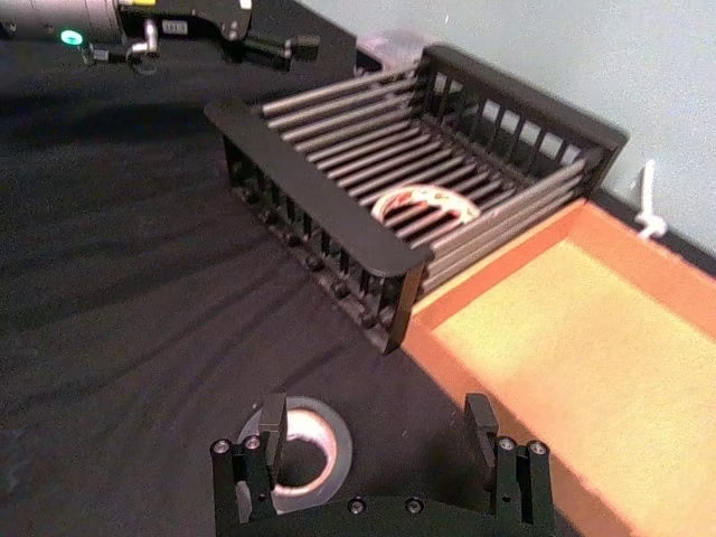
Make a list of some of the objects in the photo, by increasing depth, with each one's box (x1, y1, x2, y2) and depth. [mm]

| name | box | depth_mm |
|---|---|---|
| gray tape roll | [237, 396, 352, 519] | 214 |
| black dish rack | [206, 46, 628, 352] | 288 |
| orange wooden tray | [404, 200, 716, 536] | 312 |
| white plastic hook | [635, 160, 668, 239] | 392 |

